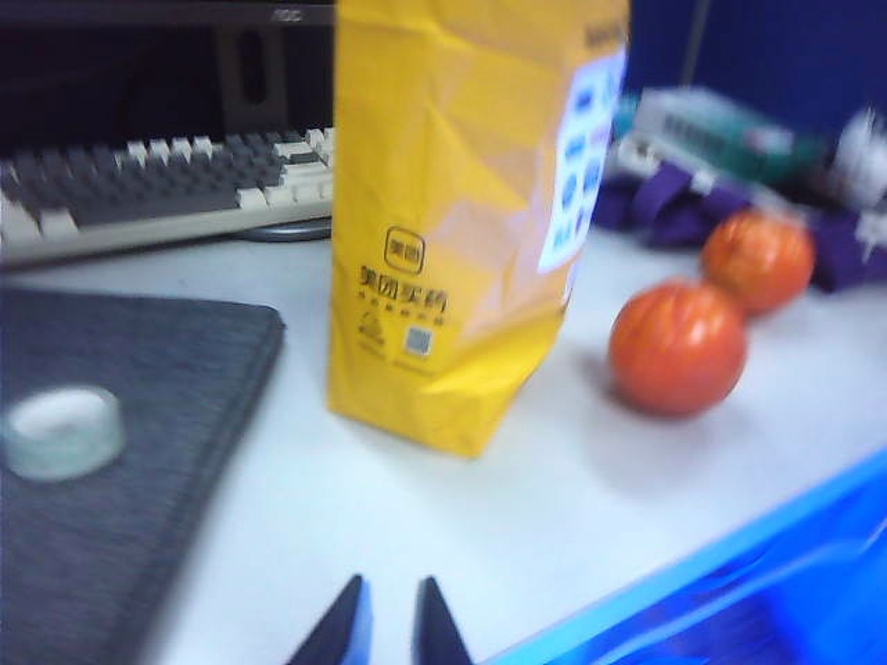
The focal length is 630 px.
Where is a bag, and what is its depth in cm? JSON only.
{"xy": [476, 107], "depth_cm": 24.2}
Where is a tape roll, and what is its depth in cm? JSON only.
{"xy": [63, 432], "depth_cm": 27.5}
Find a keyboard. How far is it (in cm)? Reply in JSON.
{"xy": [75, 201], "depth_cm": 49.7}
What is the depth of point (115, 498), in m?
0.27
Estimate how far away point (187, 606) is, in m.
0.25
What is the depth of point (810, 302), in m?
0.53
